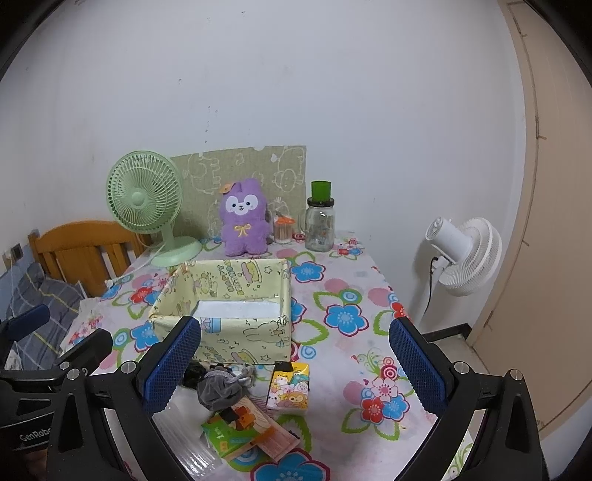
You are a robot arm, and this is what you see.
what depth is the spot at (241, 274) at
40.0 cm
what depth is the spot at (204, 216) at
69.8 cm
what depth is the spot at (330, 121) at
58.9 cm
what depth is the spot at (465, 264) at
57.2 cm
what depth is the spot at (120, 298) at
43.0 cm
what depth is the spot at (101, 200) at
61.5 cm
